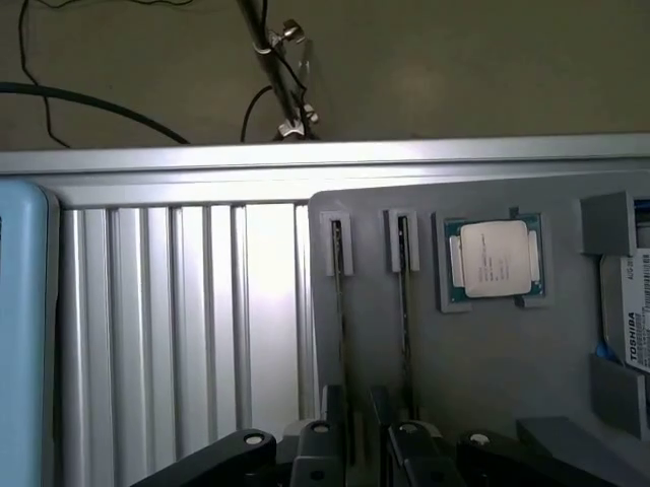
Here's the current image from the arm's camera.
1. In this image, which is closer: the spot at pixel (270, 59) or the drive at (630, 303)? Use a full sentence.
Of the spot at pixel (270, 59) and the drive at (630, 303), the camera is closer to the drive at (630, 303).
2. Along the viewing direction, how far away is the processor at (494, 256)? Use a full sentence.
The processor at (494, 256) is at a depth of 22.4 cm.
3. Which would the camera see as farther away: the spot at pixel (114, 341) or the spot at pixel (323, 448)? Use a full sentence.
As for the spot at pixel (114, 341) and the spot at pixel (323, 448), the farther away is the spot at pixel (114, 341).
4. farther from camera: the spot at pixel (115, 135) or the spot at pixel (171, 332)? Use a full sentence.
Of the spot at pixel (115, 135) and the spot at pixel (171, 332), the camera is farther from the spot at pixel (115, 135).
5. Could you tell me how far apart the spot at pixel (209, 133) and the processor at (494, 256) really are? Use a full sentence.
From the spot at pixel (209, 133) to the processor at (494, 256) it is 103.5 cm.
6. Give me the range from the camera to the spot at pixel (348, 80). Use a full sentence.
The spot at pixel (348, 80) appears at a camera distance of 110.7 cm.
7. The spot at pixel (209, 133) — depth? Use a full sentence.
The distance between the lens and the spot at pixel (209, 133) is 111.4 cm.
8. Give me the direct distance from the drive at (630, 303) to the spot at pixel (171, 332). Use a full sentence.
A straight line from the drive at (630, 303) to the spot at pixel (171, 332) would be 26.0 cm long.
